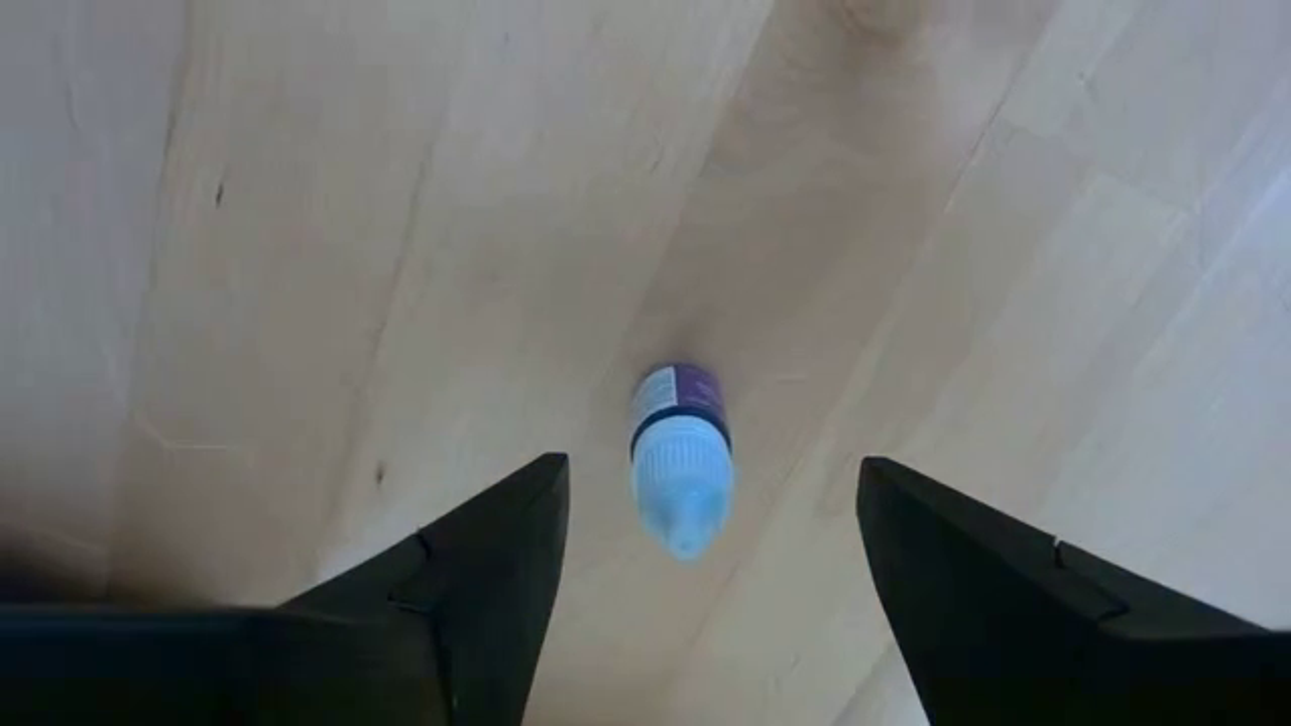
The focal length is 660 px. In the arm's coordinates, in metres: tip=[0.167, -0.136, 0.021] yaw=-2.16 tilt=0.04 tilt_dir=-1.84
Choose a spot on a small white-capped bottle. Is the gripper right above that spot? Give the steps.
Small white-capped bottle: pixel (682, 466)
Going straight down, the gripper lands at: (711, 483)
Gap right in the image ~ -0.005 m
Gap up in the image ~ 0.002 m
Image right, in the arm's axes = (cos(yaw), sin(yaw)) = (cos(-2.16), sin(-2.16)) = (-0.556, -0.831)
Image up, in the arm's axes = (-sin(yaw), cos(yaw)) = (0.831, -0.556)
Move = gap right * image right + gap up * image up = -0.005 * (-0.556, -0.831) + 0.002 * (0.831, -0.556) = (0.004, 0.003) m
Target = tip + move = (0.167, -0.136) + (0.004, 0.003) = (0.171, -0.133) m
Length of the move = sqrt(0.004**2 + 0.003**2) = 0.005 m
Lined up (within 0.02 m)? 0.005 < 0.02, so yes
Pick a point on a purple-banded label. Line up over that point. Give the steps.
Purple-banded label: pixel (678, 384)
Going straight down, the gripper lands at: (711, 483)
Gap right in the image ~ -0.004 m
Gap up in the image ~ 0.009 m
Image right, in the arm's axes = (cos(yaw), sin(yaw)) = (cos(-2.16), sin(-2.16)) = (-0.556, -0.831)
Image up, in the arm's axes = (-sin(yaw), cos(yaw)) = (0.831, -0.556)
Move = gap right * image right + gap up * image up = -0.004 * (-0.556, -0.831) + 0.009 * (0.831, -0.556) = (0.010, -0.002) m
Target = tip + move = (0.167, -0.136) + (0.010, -0.002) = (0.177, -0.138) m
Length of the move = sqrt(0.010**2 + (-0.002)**2) = 0.010 m
Lined up already (within 0.02 m)? 0.010 < 0.02, so yes
